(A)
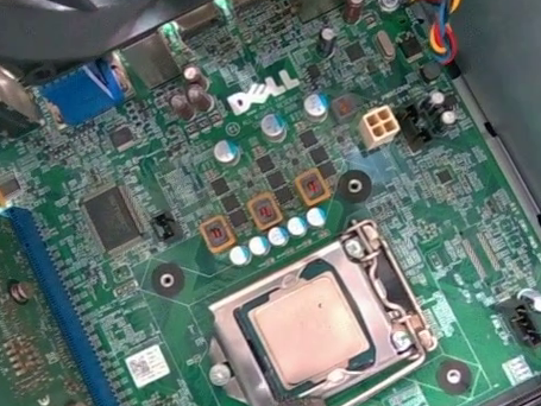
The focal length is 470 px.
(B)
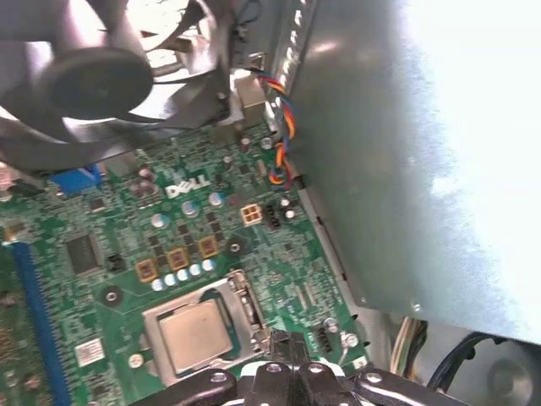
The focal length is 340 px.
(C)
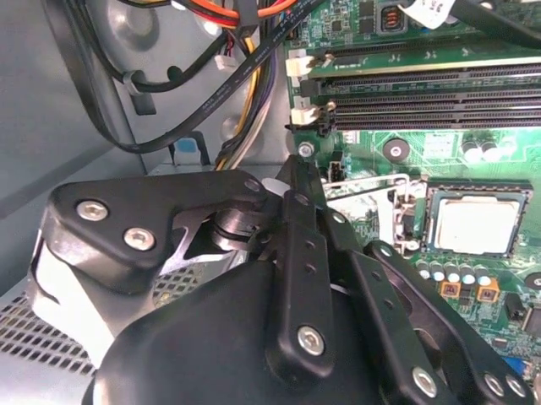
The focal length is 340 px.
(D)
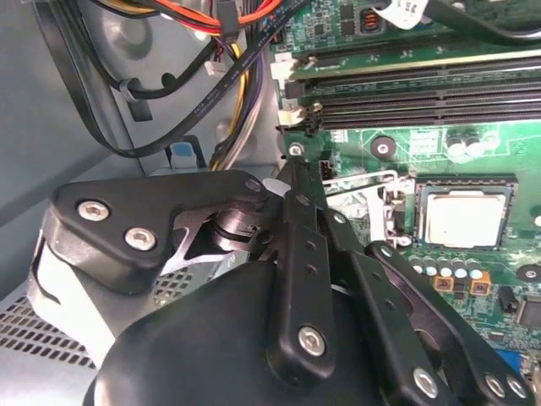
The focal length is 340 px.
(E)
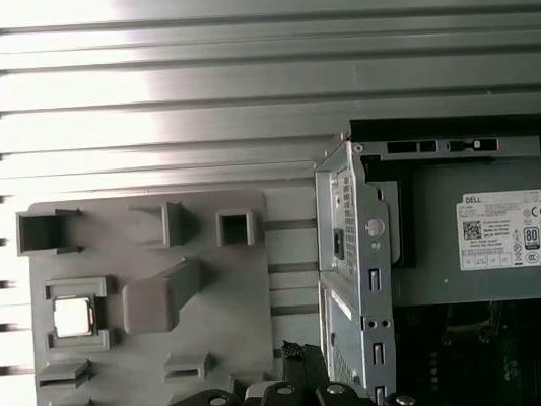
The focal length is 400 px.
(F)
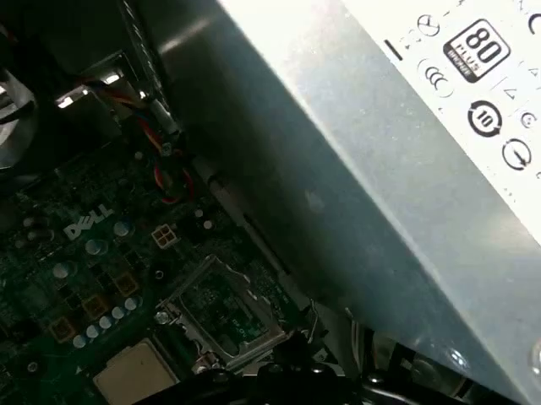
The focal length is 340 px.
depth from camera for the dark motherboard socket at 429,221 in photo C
about 6.6 inches
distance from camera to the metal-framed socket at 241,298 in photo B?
about 7.5 inches
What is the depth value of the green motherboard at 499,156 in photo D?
about 5.9 inches
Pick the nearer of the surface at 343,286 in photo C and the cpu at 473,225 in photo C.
the surface at 343,286 in photo C
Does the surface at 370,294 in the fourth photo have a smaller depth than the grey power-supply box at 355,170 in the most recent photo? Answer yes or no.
no
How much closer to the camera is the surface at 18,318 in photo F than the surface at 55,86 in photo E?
8.5 inches
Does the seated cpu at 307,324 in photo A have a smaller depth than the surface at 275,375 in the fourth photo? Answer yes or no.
no
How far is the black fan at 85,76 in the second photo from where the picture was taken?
about 4.1 inches
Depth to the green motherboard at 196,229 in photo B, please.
about 8.0 inches
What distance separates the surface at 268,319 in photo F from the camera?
about 7.2 inches
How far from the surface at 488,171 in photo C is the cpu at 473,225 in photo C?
about 1.1 inches
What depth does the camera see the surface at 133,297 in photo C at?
about 2.8 inches
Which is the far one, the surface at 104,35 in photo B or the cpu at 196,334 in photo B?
the cpu at 196,334 in photo B
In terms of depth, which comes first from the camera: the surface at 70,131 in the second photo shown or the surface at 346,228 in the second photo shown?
the surface at 70,131 in the second photo shown
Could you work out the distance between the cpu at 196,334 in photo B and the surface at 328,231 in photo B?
about 4.0 inches
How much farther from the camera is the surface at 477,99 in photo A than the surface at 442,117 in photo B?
3.7 inches
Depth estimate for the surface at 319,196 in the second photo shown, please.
about 8.1 inches
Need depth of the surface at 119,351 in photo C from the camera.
about 2.2 inches
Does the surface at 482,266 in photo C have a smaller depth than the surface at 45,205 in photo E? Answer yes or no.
yes
